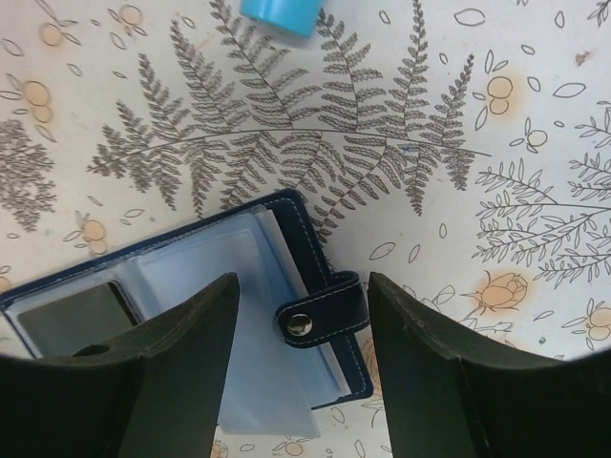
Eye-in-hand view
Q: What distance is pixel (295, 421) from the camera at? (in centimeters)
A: around 17.8 cm
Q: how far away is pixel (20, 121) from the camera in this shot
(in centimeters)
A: around 15.5 cm
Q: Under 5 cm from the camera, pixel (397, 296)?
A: no
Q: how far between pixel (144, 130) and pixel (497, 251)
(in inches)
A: around 6.1 in
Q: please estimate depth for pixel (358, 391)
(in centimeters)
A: around 17.4 cm
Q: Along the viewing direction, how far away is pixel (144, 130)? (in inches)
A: around 6.0 in
